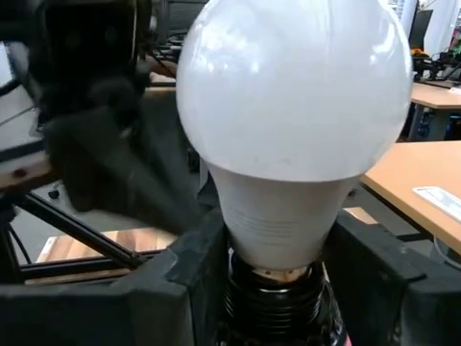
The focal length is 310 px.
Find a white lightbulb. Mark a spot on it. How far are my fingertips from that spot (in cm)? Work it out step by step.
Where the fingertips would meet: pixel (273, 222), depth ≈ 10.9 cm
White lightbulb: pixel (295, 71), depth ≈ 6.2 cm
Forward = object depth - fingertip depth = 6.2 - 10.9 = -4.7 cm
Right of the fingertips ≈ 0.0 cm
Down from the fingertips ≈ -3.8 cm
Total distance = sqrt(forward^2 + right^2 + down^2) = sqrt((-4.7)^2 + 0.0^2 + (-3.8)^2) = 6.0 cm
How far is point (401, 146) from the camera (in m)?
1.120
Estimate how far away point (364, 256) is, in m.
0.075
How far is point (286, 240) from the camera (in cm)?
8.2
